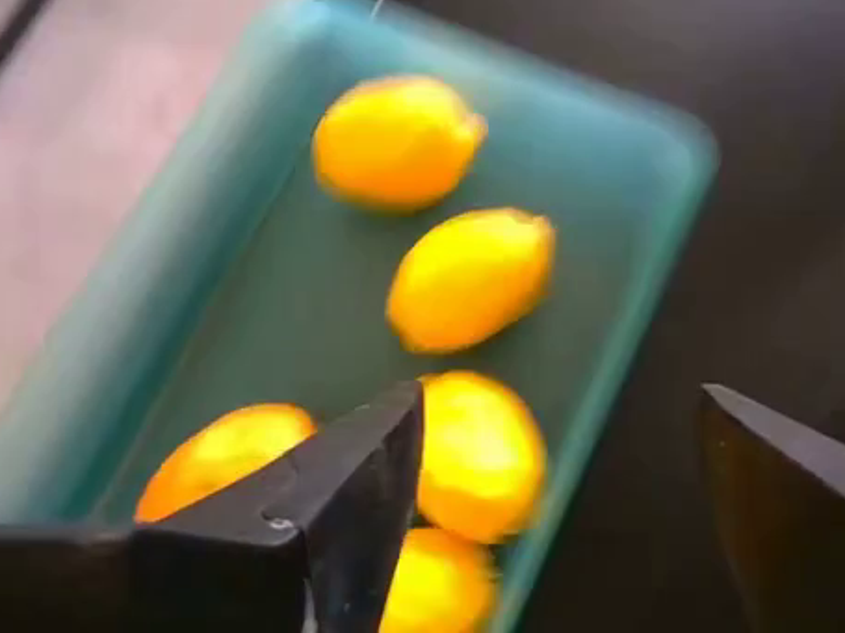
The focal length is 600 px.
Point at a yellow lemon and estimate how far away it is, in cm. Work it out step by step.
Location: (398, 134)
Edges: (330, 110), (461, 175)
Size in pixels = sqrt((461 - 330)^2 + (175 - 110)^2) = 146 px
True size ≈ 5.5 cm
Depth = focal length * true size / size in pixels = 600 * 5.5 / 146 = 22.6 cm
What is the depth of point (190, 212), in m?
0.239
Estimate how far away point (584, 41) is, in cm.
28.4
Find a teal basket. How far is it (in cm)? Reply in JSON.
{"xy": [225, 318], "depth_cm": 25.5}
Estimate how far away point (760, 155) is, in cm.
26.6
